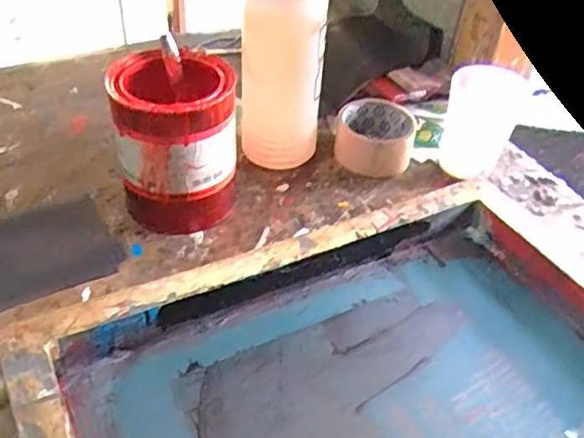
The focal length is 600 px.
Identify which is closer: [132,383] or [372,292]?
[132,383]

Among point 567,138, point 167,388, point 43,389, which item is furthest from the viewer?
point 567,138

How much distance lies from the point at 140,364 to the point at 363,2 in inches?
26.14

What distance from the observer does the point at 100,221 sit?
58.8 centimetres

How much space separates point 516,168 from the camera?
68.4cm

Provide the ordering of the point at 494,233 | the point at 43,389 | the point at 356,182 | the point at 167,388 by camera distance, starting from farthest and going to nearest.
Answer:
the point at 356,182 → the point at 494,233 → the point at 167,388 → the point at 43,389

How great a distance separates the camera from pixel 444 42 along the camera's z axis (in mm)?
768

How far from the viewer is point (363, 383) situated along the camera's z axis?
0.45 metres

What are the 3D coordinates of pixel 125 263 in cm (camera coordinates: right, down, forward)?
(-14.9, 4.0, 54.1)

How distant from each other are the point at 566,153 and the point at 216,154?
783 millimetres

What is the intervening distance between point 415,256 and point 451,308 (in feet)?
0.21

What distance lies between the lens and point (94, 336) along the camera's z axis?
0.43 m

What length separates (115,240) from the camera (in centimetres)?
58.4

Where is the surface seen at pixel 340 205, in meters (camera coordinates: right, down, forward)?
(0.050, -0.014, 0.614)

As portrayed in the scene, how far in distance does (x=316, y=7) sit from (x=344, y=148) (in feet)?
0.54

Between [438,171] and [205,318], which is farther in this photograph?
[438,171]

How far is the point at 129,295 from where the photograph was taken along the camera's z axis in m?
0.45

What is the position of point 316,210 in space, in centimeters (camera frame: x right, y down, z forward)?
(2.5, -0.9, 60.7)

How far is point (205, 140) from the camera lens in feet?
1.69

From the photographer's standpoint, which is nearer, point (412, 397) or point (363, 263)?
point (412, 397)

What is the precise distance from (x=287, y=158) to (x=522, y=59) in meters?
0.34

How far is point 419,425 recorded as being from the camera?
423 mm

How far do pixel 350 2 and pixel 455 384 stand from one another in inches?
25.54
